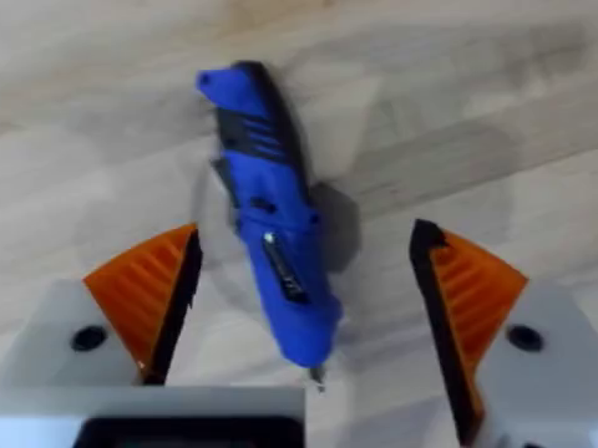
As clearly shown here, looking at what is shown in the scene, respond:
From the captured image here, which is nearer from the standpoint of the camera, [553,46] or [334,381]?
[553,46]

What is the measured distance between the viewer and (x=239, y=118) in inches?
10.92

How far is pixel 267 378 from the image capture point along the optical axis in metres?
0.343

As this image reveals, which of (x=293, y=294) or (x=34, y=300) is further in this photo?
(x=34, y=300)

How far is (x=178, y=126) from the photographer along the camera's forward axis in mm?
313

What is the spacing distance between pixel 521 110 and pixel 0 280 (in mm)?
388

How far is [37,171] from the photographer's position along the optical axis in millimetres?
320

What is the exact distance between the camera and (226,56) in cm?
30.5

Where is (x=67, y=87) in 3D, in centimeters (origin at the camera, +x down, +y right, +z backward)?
(-9.4, -15.9, -31.0)

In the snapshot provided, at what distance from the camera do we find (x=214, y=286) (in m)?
0.331

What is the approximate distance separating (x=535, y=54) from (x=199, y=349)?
1.018ft

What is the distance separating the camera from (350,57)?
30.3 cm

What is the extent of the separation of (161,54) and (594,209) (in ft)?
1.036

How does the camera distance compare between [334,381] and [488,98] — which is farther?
[334,381]

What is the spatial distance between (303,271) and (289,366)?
0.094m

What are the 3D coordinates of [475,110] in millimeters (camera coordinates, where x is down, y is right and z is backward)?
(-77, 118, -306)

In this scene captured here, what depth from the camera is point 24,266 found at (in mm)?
331

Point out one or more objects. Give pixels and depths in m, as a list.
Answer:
- screwdriver (272, 243): 0.281 m
